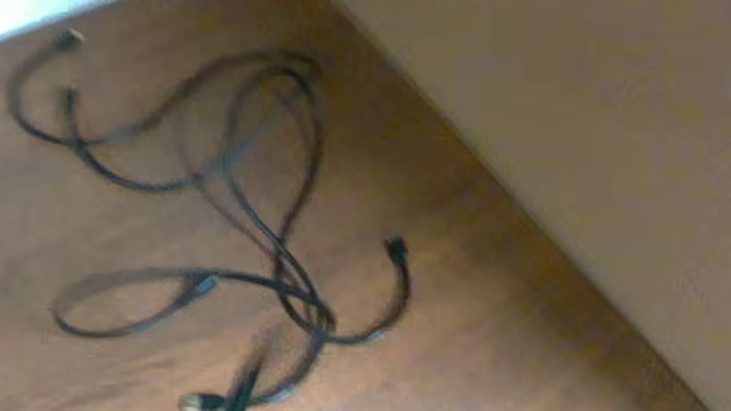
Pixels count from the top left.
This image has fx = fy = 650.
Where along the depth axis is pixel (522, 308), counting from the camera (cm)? approximately 62.5 cm
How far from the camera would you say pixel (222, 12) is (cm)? approximately 74.8 cm
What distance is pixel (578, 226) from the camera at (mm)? approximately 645 mm
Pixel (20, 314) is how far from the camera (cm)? approximately 50.8 cm
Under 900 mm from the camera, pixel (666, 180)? yes
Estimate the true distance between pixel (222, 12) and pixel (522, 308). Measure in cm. approximately 46.1 cm
